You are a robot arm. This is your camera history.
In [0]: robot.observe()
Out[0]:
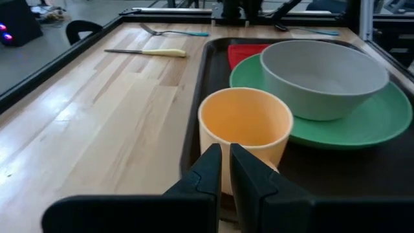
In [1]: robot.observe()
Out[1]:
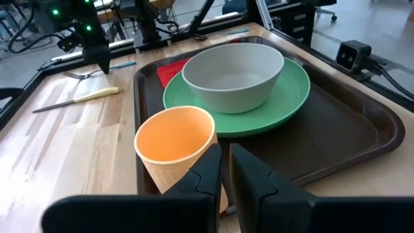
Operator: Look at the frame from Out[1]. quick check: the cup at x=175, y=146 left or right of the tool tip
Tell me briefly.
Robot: Easy: left.
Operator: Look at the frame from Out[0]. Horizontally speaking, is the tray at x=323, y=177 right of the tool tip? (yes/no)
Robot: Yes
